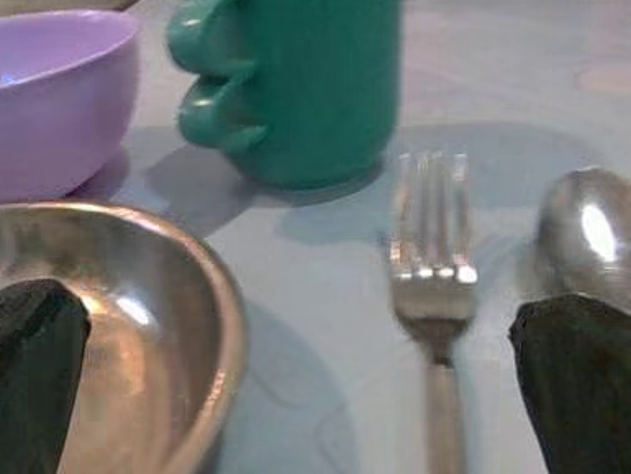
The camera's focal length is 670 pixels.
In this picture, how far from the camera is the fork seen at x=431, y=273 (inches)? Roughly is fine.

It's 8 inches away.

Give the depth of point x=322, y=76 relative to the camera. In inches, please. Roughly is fine.

9 inches, roughly.

How far does the spoon seen at x=617, y=243 lie from the point of view of this shot (inches)? Roughly is fine.

It's about 7 inches away.

Of point x=317, y=363 and point x=453, y=94, which one is farther from the camera?

I'd go with point x=453, y=94.

what is distance between the fork seen at x=431, y=273 and the spoon seen at x=617, y=243
In inches, please. Roughly is fine.

Just about 2 inches.

What is the distance between the camera and point x=161, y=204 (inches)? Roughly is fine.

Somewhere near 10 inches.

Estimate how far from the lens point x=617, y=71 is. In inches, please. Roughly is fine.

I'd estimate 15 inches.

Measure how far point x=374, y=199 and point x=161, y=204 are from each other. In inches, please. Roughly is fine.

Roughly 3 inches in a straight line.

